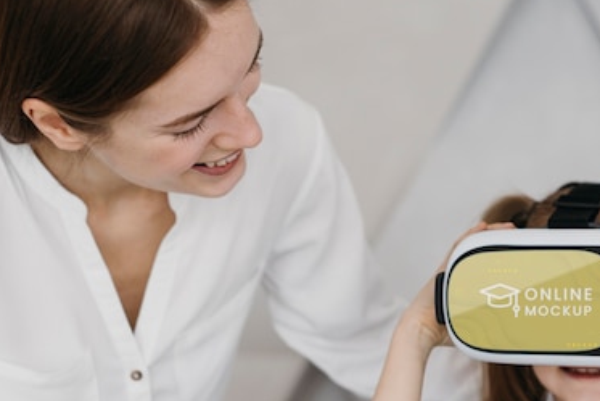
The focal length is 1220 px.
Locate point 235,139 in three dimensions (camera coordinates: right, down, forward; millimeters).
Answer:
(-49, -47, 942)

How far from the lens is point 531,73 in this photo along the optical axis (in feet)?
5.57

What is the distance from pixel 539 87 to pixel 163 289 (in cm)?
80

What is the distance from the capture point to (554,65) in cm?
169

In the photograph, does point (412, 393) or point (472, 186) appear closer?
point (412, 393)

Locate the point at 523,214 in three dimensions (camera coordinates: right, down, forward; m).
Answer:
(0.21, 0.01, 1.14)

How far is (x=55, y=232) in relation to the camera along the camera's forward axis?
1.05 metres

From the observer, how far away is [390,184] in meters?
1.69

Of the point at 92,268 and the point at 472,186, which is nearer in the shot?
the point at 92,268

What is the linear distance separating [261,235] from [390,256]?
1.94ft

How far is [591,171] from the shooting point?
1.68 meters

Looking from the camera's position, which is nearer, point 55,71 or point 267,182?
point 55,71

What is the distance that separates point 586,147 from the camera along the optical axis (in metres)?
1.68

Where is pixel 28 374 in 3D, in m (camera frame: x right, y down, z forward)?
(-0.23, 0.15, 1.05)

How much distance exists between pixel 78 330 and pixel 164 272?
91 millimetres

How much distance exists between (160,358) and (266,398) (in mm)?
652

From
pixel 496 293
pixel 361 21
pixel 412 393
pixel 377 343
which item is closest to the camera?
pixel 496 293

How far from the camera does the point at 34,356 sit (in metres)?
1.05

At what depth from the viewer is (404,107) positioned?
1672 millimetres

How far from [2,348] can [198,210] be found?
21 centimetres

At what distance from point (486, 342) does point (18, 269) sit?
42cm

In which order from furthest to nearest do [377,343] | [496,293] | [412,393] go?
[377,343] → [412,393] → [496,293]

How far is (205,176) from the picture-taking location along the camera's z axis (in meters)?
0.97
